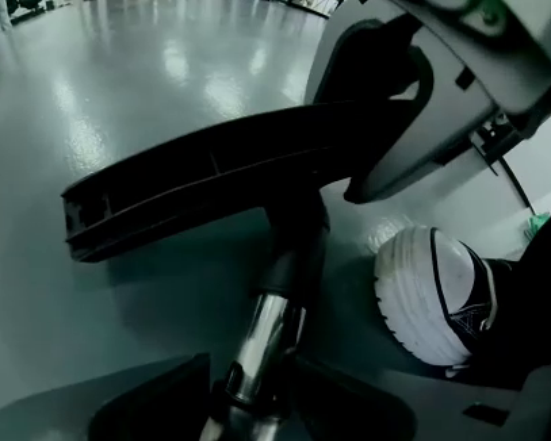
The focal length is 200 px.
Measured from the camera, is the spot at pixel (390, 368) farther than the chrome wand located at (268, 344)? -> Yes.
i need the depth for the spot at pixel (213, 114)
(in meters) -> About 0.225 m from the camera.
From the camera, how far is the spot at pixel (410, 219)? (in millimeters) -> Somewhere near 245 mm.
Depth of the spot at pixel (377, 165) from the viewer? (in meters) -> Roughly 0.117 m from the viewpoint.
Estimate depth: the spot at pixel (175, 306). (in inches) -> I'd estimate 4.6 in.
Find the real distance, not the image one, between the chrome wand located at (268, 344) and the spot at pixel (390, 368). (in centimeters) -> ~13.4 cm
